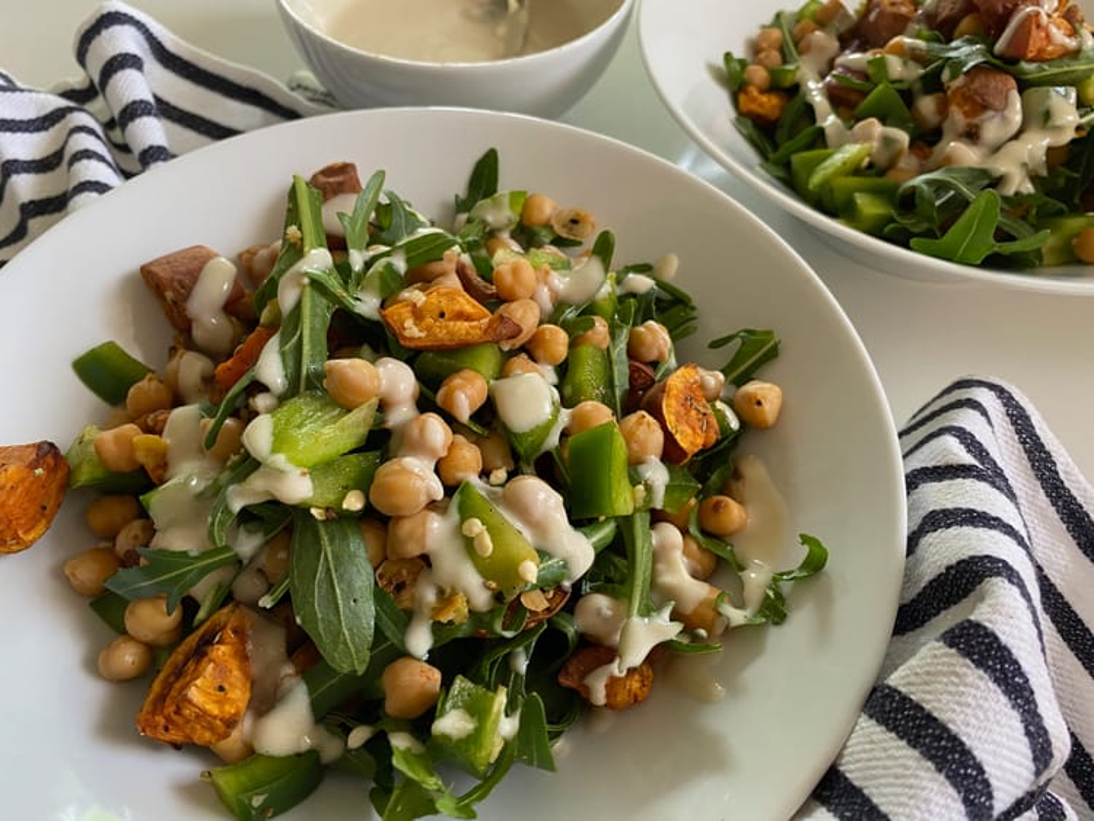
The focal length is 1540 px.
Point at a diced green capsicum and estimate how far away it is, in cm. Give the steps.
Position in the image: (495, 543)
Opposite edges: (458, 487), (524, 588)
Size in the image = √((524 - 458)² + (588 - 487)²) = 121 px
Real size ≈ 2.8 cm
Distance = focal length · real size / size in the image = 1540 · 2.8 / 121 = 35.6 cm
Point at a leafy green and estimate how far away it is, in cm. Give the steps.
Position in the image: (333, 589)
Opposite edges: (309, 512), (350, 671)
Size in the image = √((350 - 309)² + (671 - 512)²) = 164 px
Real size ≈ 3.9 cm
Distance = focal length · real size / size in the image = 1540 · 3.9 / 164 = 36.6 cm
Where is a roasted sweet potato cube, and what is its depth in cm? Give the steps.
Position in the image: (202, 683)
Opposite edges: (167, 742), (247, 611)
Size in the image = √((247 - 167)² + (742 - 611)²) = 153 px
Real size ≈ 3.6 cm
Distance = focal length · real size / size in the image = 1540 · 3.6 / 153 = 36.2 cm
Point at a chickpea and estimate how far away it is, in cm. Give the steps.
Position in the image: (403, 487)
Opposite edges: (369, 492), (439, 481)
Size in the image = √((439 - 369)² + (492 - 481)²) = 71 px
Real size ≈ 1.7 cm
Distance = focal length · real size / size in the image = 1540 · 1.7 / 71 = 36.9 cm
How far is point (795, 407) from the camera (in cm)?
41.2
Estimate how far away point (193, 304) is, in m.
0.427
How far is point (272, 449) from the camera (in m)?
0.368
